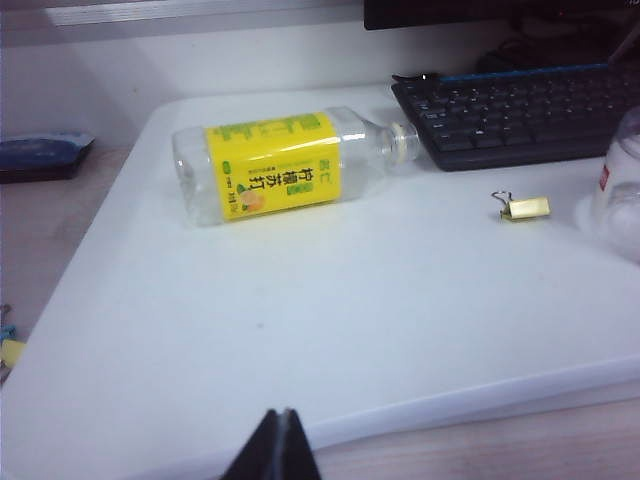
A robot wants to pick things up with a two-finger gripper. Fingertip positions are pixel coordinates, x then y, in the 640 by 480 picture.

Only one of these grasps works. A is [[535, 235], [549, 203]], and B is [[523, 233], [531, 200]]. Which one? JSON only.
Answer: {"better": "B", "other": "blocked"}

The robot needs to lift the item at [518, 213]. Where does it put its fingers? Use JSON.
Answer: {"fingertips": [[511, 198], [544, 235]]}

